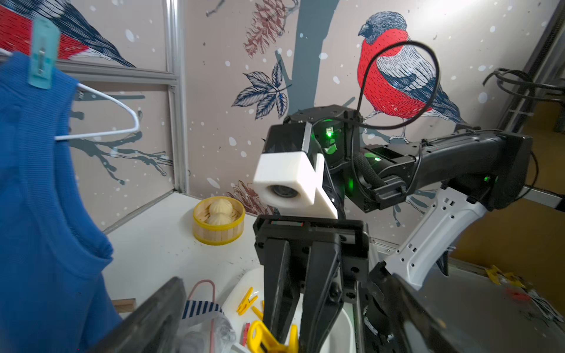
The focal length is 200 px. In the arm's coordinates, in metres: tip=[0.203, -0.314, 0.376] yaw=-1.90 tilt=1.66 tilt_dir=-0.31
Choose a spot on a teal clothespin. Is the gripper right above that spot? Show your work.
Teal clothespin: at (46, 34)
Spot straight below the gripper: (272, 343)
Offset right in the image ≈ -0.221 m
Offset up in the image ≈ 0.133 m
Image right, in the arm's axes = (cos(yaw), sin(yaw)) = (cos(-1.90), sin(-1.90)) = (-0.323, -0.946)
Image up, in the arm's axes = (-sin(yaw), cos(yaw)) = (0.946, -0.323)
Move = offset right × image right + offset up × image up = -0.221 × (-0.323, -0.946) + 0.133 × (0.946, -0.323) = (0.197, 0.166) m
Goal = tip + move = (0.203, -0.314) + (0.197, 0.166) = (0.400, -0.148) m
Distance to move = √(0.197² + 0.166²) = 0.258 m
Lined up (within 0.02 m)? 0.258 ≥ 0.02, so no
